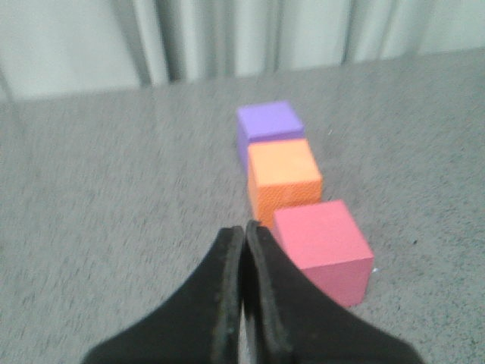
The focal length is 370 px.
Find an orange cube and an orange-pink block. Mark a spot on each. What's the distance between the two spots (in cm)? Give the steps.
Orange cube: pixel (285, 178), depth ~ 33.2 cm
Orange-pink block: pixel (320, 236), depth ~ 27.7 cm
Offset in the image plane ~ 4.6 cm
Depth offset = 33.2 - 27.7 = 5.5 cm
Straight-line distance = sqrt(offset in the image plane**2 + depth offset**2) = sqrt(4.6**2 + 5.5**2) = 7.2 cm
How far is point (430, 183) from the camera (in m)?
0.41
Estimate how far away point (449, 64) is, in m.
0.65
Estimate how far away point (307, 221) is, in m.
0.29
